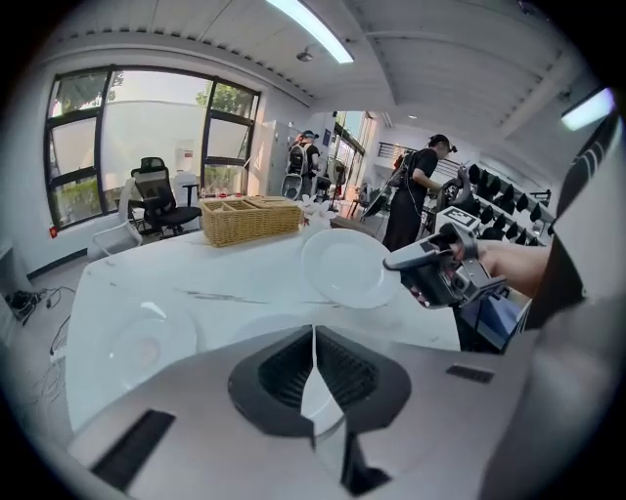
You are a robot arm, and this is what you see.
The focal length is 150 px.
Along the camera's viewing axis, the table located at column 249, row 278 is 0.27 m out.
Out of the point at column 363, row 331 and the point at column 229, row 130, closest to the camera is the point at column 363, row 331.
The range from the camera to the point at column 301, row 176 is 2.18 m.
